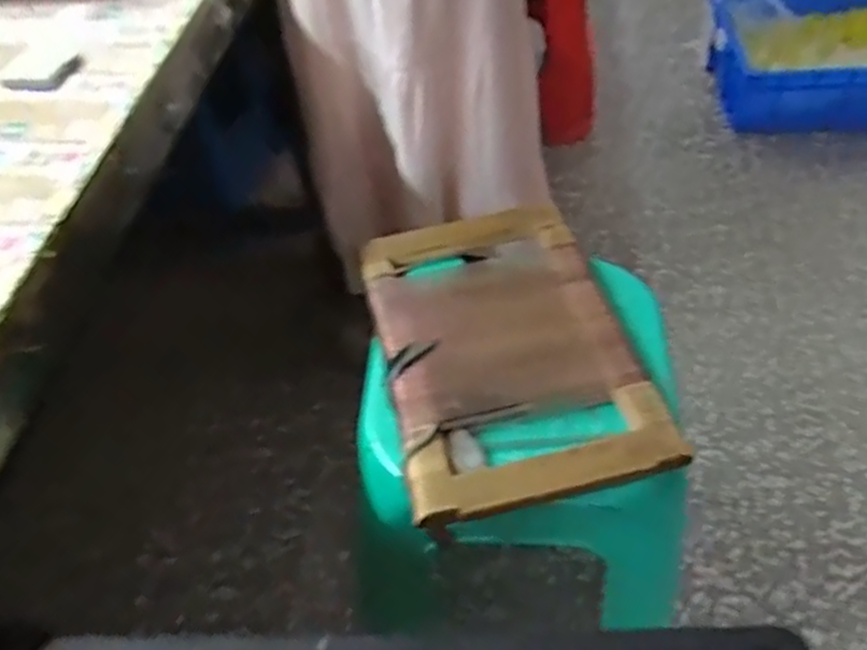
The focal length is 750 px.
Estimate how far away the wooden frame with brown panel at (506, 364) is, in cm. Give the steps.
Opposite edges: (491, 214), (556, 499)
Physical size ≈ 27.1 cm
Size in the image = √((556 - 491)² + (499 - 214)²) = 292 px
Distance from the camera = focal length × physical size / size in the image = 750 × 27.1 / 292 = 69.6 cm
